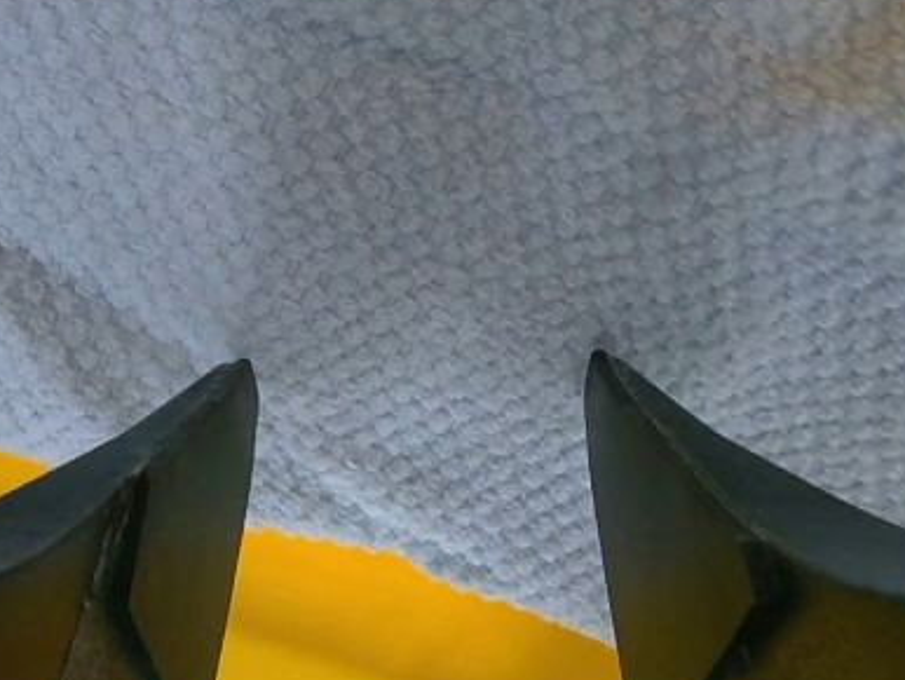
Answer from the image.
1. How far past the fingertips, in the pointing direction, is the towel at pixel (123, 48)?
27mm ahead.
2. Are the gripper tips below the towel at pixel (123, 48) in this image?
Yes.
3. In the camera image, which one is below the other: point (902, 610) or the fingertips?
Point (902, 610) appears below the fingertips in the camera image.
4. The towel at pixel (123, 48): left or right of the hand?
Looks like left.
